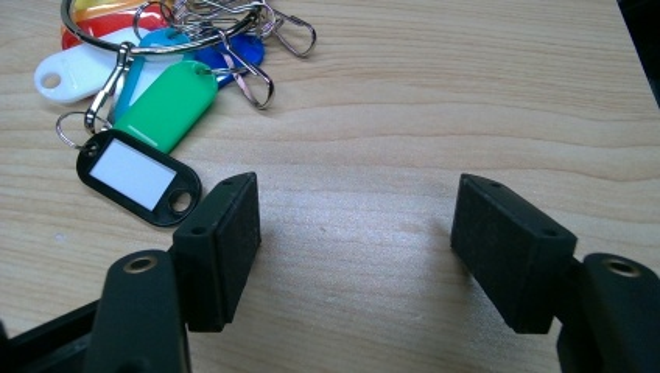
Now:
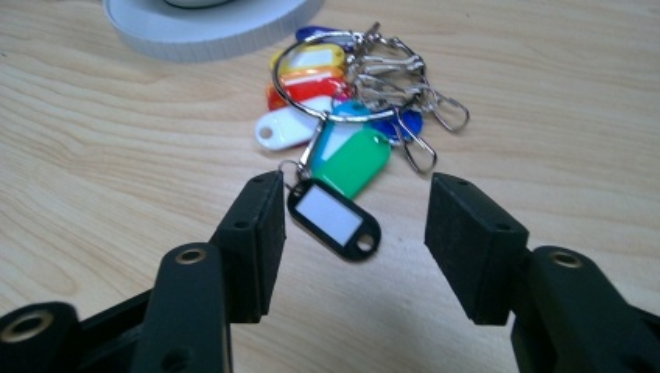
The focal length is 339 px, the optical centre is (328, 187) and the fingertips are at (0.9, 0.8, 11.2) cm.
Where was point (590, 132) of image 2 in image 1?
[455, 44]
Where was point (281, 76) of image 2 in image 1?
[76, 8]
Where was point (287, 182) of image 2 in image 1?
[72, 139]
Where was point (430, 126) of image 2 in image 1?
[276, 54]
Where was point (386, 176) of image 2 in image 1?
[217, 118]
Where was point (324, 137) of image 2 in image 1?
[132, 78]
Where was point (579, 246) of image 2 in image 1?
[445, 168]
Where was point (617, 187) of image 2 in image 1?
[484, 98]
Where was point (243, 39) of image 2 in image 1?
out of view
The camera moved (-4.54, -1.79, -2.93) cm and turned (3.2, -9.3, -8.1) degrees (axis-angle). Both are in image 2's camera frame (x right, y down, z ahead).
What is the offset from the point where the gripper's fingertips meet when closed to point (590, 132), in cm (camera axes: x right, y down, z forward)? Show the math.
Match in image 1: (455, 44)
Lens distortion: small
Without the rotation = (455, 44) rotated by (-3.2, 9.3, 8.1) degrees = (538, 79)
Parallax in y = 79 - 132 = -53 px
Pixels from centre = 79 - 187 = -108 px
Depth = (focal length * move down - pixels from centre * move ahead) / parallax = (339 * (-1.79) - (-108) * (-2.93)) / (-53) = (-606.81 - 316.44) / (-53) = -923.25 / (-53) = 17.4 cm
Right of the camera: about 13.6 cm
Down from the camera: about -2.8 cm
Offset = (right, down, depth) - fingertips = (13.6, -2.8, 17.4) - (0.9, 0.8, 11.2) = (12.7, -3.6, 6.2) cm
If I closed now, would that point be between the fingertips? no
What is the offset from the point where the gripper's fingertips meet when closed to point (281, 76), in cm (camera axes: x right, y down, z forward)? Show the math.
Match in image 1: (76, 8)
Lens distortion: small
Without the rotation = (76, 8) rotated by (-3.2, 9.3, 8.1) degrees = (180, 20)
Parallax in x = 180 - 281 = -101 px
Pixels from centre = 180 - 328 = -148 px
Depth = (focal length * move right - pixels from centre * move ahead) / parallax = (339 * (-4.54) - (-148) * (-2.93)) / (-101) = (-1539.06 - 433.64) / (-101) = -1972.7 / (-101) = 19.5 cm
Right of the camera = (x - centre x) * depth / focal length = (281 - 328) * 19.5 / 339 = -2.7 cm
Down from the camera = (y - centre y) * depth / focal length = (76 - 187) * 19.5 / 339 = -6.4 cm
Offset = (right, down, depth) - fingertips = (-2.7, -6.4, 19.5) - (0.9, 0.8, 11.2) = (-3.6, -7.2, 8.3) cm
If I closed now, would that point be between the fingertips? no
